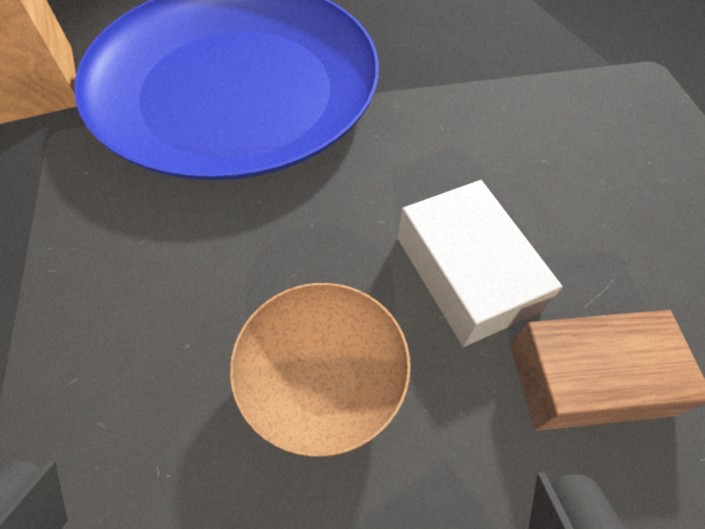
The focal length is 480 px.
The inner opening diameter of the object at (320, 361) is 8.8 cm.
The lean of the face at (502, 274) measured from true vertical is 90°.
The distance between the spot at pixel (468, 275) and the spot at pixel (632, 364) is 9.3 cm.
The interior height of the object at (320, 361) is 3.3 cm.
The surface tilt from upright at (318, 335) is 53°.
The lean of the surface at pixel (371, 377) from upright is 52°.
